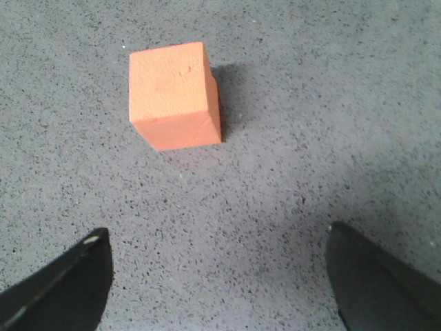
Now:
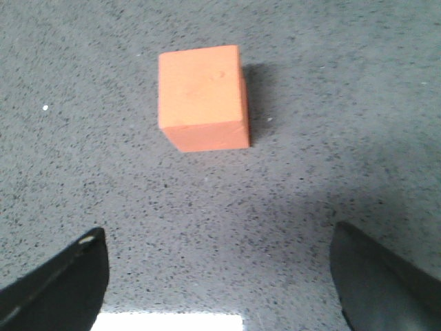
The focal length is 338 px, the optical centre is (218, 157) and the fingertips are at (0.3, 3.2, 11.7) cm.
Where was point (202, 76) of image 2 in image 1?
[170, 72]
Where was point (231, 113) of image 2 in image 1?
[198, 104]
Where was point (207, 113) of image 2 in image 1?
[175, 105]
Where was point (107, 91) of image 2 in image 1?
[85, 97]
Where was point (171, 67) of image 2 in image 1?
[141, 64]
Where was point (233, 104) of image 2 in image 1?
[199, 96]
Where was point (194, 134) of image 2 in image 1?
[165, 127]
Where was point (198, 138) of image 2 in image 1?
[169, 132]
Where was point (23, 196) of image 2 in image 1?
[2, 203]
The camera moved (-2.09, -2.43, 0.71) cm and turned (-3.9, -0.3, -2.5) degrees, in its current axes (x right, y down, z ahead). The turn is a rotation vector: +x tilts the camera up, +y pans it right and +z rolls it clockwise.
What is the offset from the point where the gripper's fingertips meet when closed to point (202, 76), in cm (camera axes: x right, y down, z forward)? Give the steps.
Match in image 1: (170, 72)
Lens distortion: small
With the camera's turn undone = (170, 72) rotated by (3.9, 0.3, 2.5) degrees = (175, 45)
Disparity in y = 45 - 76 = -31 px
Pixels from centre = 45 - 157 = -112 px
Depth = (focal length * move down - pixels from centre * move ahead) / disparity = (338 * (-2.43) - (-112) * 0.71) / (-31) = (-821.34 - (-79.52)) / (-31) = -741.82 / (-31) = 23.9 cm
Right of the camera = (x - centre x) * depth / focal length = (202 - 218) * 23.9 / 338 = -1.1 cm
Down from the camera = (y - centre y) * depth / focal length = (76 - 157) * 23.9 / 338 = -5.7 cm
From the fingertips = (right, down, depth) - fingertips = (-1.1, -5.7, 23.9) - (0.3, 3.2, 11.7) = (-1.4, -8.9, 12.2) cm
Would the fingertips close on that exact spot? no
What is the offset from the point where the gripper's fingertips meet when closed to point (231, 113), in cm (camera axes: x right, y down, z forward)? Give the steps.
Match in image 1: (198, 104)
Lens distortion: small
With the camera's turn undone = (198, 104) rotated by (3.9, 0.3, 2.5) degrees = (202, 79)
Disparity in y = 79 - 113 = -34 px
Pixels from centre = 79 - 157 = -78 px
Depth = (focal length * move down - pixels from centre * move ahead) / disparity = (338 * (-2.43) - (-78) * 0.71) / (-34) = (-821.34 - (-55.38)) / (-34) = -765.96 / (-34) = 22.5 cm
Right of the camera = (x - centre x) * depth / focal length = (231 - 218) * 22.5 / 338 = 0.9 cm
Down from the camera = (y - centre y) * depth / focal length = (113 - 157) * 22.5 / 338 = -2.9 cm
From the fingertips = (right, down, depth) - fingertips = (0.9, -2.9, 22.5) - (0.3, 3.2, 11.7) = (0.6, -6.1, 10.8) cm
Would the fingertips close on that exact spot? no
